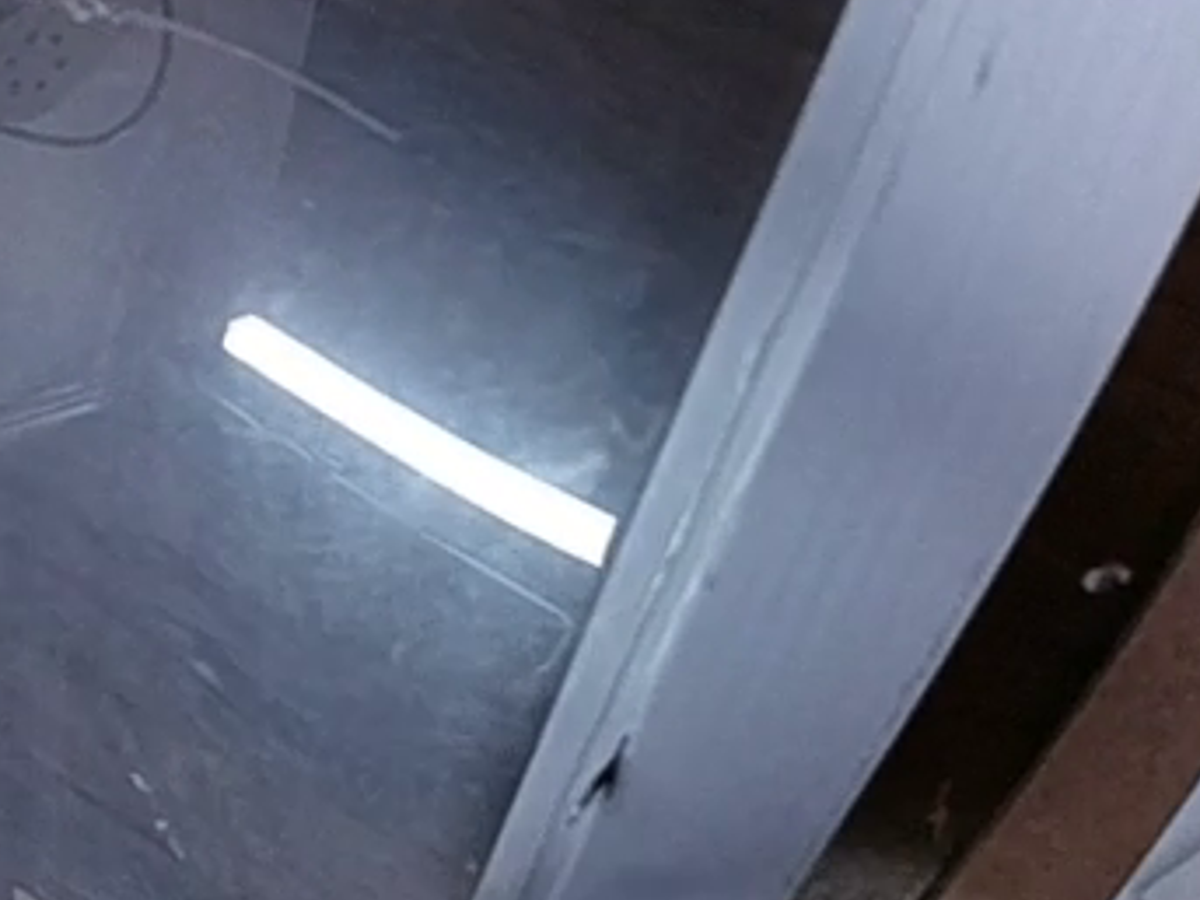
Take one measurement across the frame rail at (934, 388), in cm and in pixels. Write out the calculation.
Physical size ≈ 2.4 cm
Endpoints: (727, 301), (1065, 444)
Apparent size = √((1065 - 727)² + (444 - 301)²) = 367 px
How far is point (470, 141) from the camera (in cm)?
7.8
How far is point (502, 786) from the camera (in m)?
0.096
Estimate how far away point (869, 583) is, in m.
0.073
